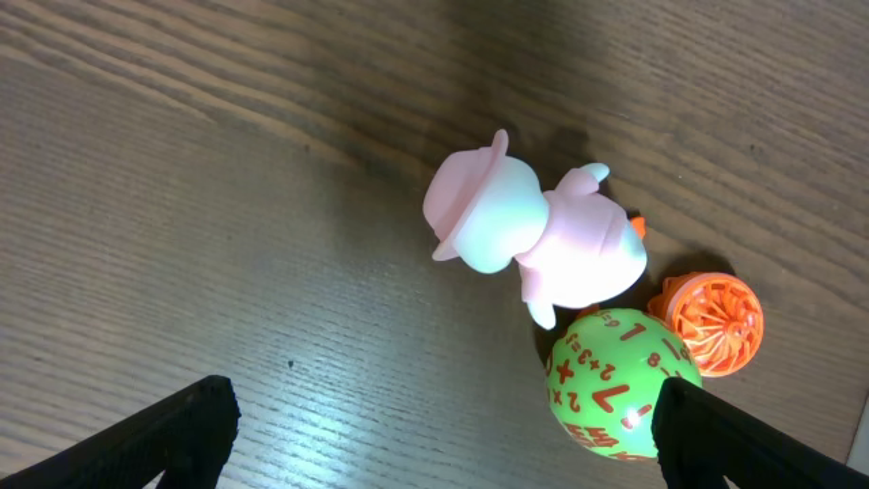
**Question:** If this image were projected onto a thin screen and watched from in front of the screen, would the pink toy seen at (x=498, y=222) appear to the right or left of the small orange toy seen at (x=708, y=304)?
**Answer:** left

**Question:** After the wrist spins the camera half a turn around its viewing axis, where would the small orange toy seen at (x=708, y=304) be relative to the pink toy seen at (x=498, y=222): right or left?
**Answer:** left

